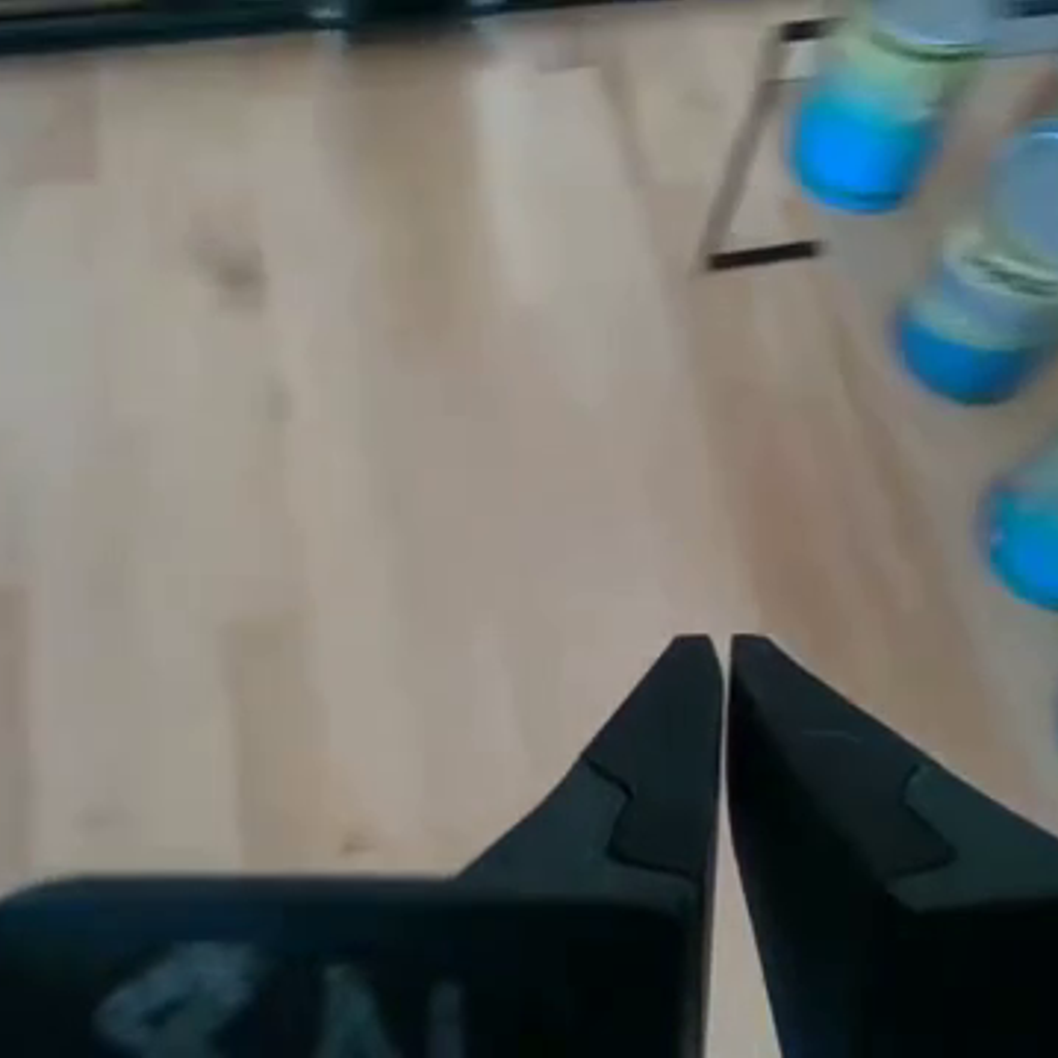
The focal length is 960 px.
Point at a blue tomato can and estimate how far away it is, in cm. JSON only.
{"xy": [903, 54], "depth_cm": 37.2}
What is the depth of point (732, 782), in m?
0.09
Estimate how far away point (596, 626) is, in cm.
51.7
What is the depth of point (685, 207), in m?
0.63
